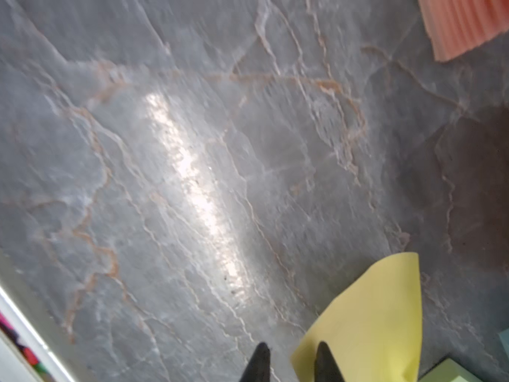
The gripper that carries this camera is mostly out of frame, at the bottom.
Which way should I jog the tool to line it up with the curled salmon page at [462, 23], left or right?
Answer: Right
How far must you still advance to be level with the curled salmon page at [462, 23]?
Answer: About 1.4 inches
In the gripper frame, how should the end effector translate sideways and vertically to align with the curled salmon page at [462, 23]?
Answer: Right: 2.2 inches and up: 4.1 inches
